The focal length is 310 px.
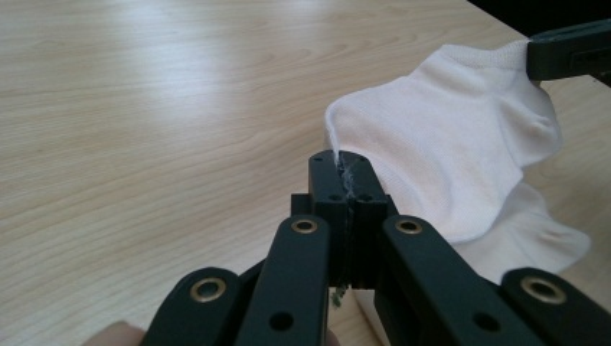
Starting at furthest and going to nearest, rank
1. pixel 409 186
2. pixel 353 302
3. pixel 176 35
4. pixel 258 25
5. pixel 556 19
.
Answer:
1. pixel 556 19
2. pixel 258 25
3. pixel 176 35
4. pixel 353 302
5. pixel 409 186

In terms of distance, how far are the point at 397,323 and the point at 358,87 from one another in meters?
0.26

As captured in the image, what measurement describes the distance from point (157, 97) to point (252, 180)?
0.10 meters

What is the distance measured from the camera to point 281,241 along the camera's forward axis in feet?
0.23

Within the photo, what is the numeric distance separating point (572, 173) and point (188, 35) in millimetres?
378

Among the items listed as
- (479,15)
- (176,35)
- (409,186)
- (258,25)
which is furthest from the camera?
(479,15)

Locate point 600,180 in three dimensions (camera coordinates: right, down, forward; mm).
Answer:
(266, 7, 281)

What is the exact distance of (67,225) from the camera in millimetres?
162

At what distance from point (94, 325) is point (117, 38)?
9.49 inches

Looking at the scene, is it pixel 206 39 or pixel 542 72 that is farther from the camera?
pixel 206 39

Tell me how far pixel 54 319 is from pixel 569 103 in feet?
1.66

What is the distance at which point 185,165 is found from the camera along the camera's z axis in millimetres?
202

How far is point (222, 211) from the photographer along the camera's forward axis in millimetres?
186

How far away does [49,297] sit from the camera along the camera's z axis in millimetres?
141

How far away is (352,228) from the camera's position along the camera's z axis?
8.4 cm

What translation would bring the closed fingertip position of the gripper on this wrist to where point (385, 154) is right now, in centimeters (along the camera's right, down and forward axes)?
(2.1, -1.4, 0.7)

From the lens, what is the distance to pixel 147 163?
196 mm

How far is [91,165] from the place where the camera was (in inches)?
7.39

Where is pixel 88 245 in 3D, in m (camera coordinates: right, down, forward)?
(-0.111, 0.037, 0.158)

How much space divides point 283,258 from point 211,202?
13.5 cm

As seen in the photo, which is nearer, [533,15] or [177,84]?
[177,84]

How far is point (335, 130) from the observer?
120 millimetres

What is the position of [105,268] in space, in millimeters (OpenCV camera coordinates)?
(-99, 47, 153)

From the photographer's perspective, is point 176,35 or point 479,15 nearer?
point 176,35

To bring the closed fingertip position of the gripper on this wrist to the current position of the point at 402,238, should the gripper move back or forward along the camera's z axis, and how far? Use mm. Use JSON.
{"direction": "back", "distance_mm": 45}

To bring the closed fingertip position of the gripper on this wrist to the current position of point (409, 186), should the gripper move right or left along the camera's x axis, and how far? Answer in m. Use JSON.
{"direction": "right", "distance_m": 0.029}

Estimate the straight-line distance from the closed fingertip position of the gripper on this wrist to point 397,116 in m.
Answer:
0.05
